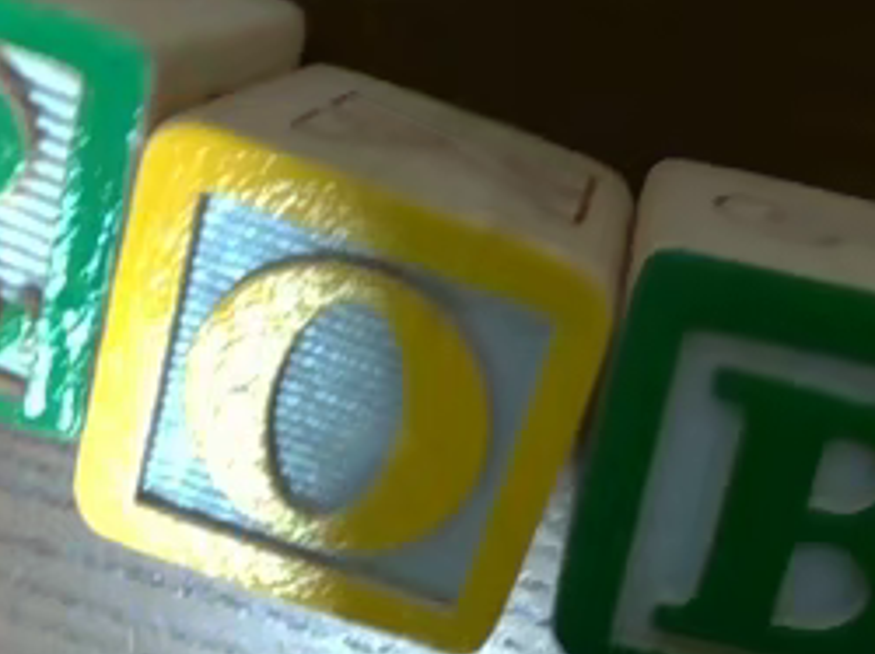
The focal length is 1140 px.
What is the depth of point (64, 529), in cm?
11.3
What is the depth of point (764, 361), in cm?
6.8
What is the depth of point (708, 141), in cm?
9.4
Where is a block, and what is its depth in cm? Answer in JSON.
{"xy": [862, 407], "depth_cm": 6.8}
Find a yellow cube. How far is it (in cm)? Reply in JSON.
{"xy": [372, 253], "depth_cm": 6.7}
